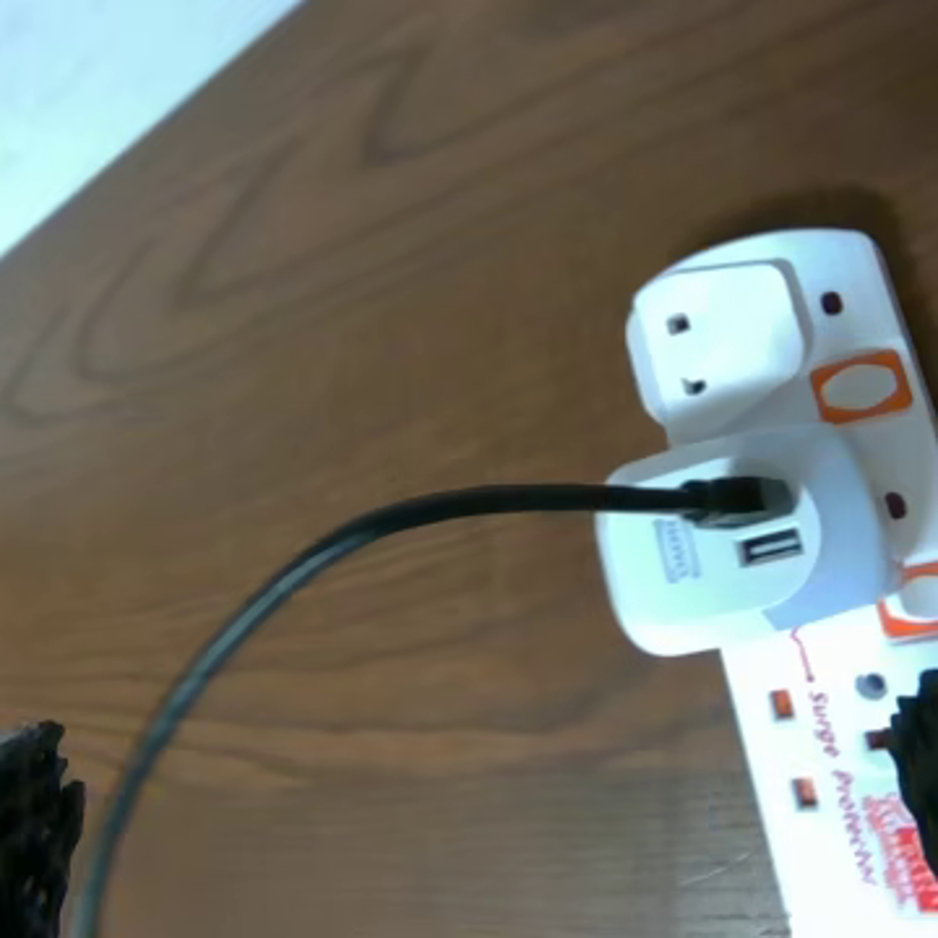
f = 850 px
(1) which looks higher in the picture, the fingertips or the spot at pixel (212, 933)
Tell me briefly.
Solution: In the picture, the fingertips appear higher than the spot at pixel (212, 933).
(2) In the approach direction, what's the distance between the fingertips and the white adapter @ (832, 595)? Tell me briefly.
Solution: Approx. 88 mm.
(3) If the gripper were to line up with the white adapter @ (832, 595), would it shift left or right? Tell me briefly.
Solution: The white adapter @ (832, 595)? right.
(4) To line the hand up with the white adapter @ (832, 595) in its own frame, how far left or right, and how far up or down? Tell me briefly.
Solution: Shift 85 mm right and 33 mm down.
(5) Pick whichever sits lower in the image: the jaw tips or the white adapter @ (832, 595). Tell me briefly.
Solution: In the image, the jaw tips appear lower than the white adapter @ (832, 595).
